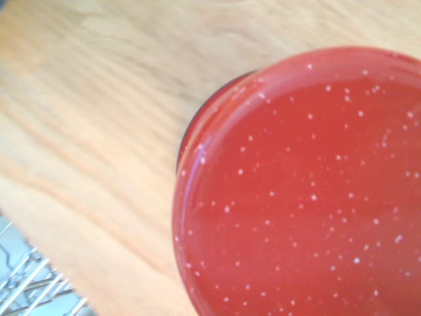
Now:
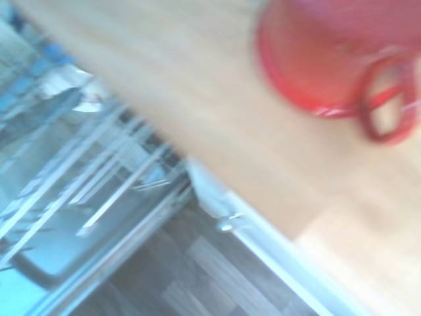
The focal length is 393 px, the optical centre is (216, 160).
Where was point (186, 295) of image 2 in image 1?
out of view
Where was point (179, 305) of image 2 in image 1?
out of view
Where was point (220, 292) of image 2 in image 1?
out of view
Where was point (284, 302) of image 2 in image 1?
out of view
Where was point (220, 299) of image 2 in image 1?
out of view
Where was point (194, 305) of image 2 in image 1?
out of view
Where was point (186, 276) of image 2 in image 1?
out of view
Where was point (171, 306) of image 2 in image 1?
out of view
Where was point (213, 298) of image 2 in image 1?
out of view
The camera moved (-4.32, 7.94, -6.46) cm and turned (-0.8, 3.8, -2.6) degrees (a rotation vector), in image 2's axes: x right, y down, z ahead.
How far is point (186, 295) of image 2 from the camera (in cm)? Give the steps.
Match in image 1: out of view, so can't triangulate
Estimated depth: about 109.3 cm
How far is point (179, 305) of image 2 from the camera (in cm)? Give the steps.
Match in image 1: out of view, so can't triangulate
Estimated depth: about 108.9 cm
